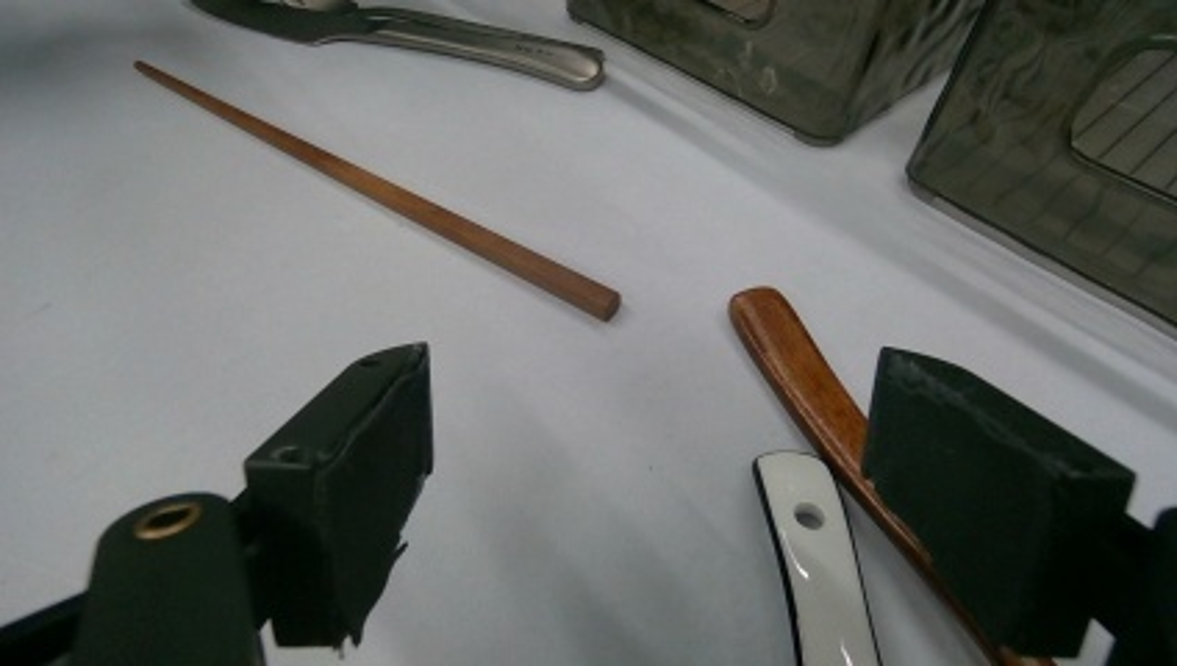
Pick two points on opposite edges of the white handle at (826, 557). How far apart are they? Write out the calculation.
Physical size: about 1.6 cm
Opposite edges: (781, 568), (857, 551)
Size in the image = sqrt((857 - 781)^2 + (568 - 551)^2) = 78 px
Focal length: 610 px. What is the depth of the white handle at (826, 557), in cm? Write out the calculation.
Depth = focal length * physical size / size in the image = 610 * 1.6 / 78 = 12.5 cm
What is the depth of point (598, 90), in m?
0.242
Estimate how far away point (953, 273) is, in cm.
17.5
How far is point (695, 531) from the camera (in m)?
0.131
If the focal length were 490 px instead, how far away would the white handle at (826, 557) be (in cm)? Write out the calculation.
Depth = focal length * physical size / size in the image = 490 * 1.6 / 78 = 10.1 cm
